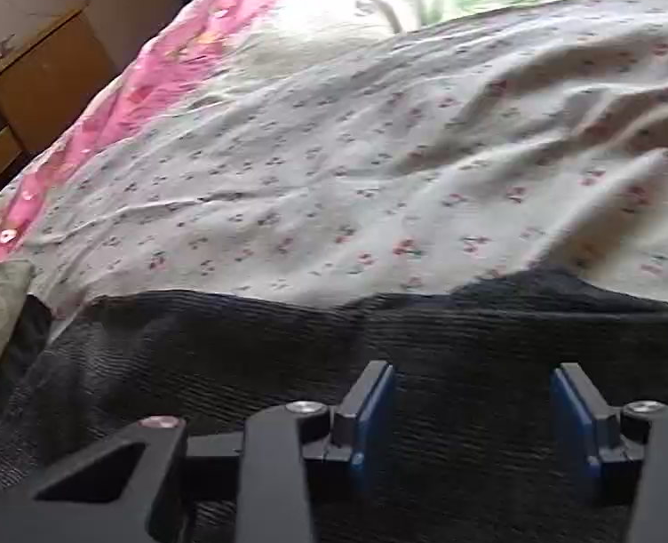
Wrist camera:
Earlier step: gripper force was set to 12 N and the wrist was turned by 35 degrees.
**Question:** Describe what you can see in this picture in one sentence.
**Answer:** A dark piece of fabric lies in front of your gripper on a pale cloth with a small red floral print, with some pink fabric and a brown wooden piece of furniture at the upper left.

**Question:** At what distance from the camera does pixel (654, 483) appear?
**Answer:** about 2.7 inches

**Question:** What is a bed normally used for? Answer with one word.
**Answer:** Sleeping

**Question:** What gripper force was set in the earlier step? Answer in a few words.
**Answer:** 12 N

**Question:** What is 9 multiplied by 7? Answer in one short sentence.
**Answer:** 9 multiplied by 7 is 63.

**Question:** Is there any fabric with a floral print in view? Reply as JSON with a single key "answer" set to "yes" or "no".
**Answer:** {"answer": "yes"}

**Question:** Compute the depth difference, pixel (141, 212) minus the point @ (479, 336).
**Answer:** about 12.7 inches

